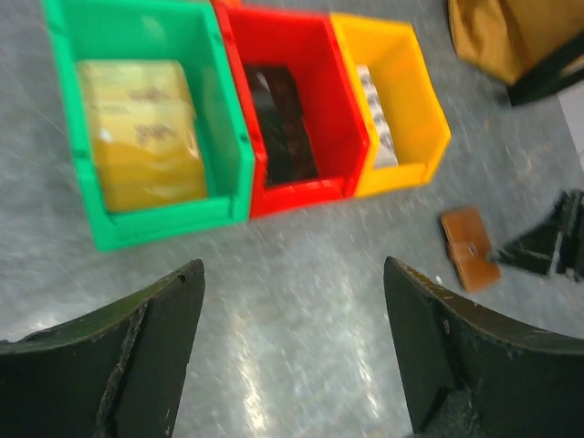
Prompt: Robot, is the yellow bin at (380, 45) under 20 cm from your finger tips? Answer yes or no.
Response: no

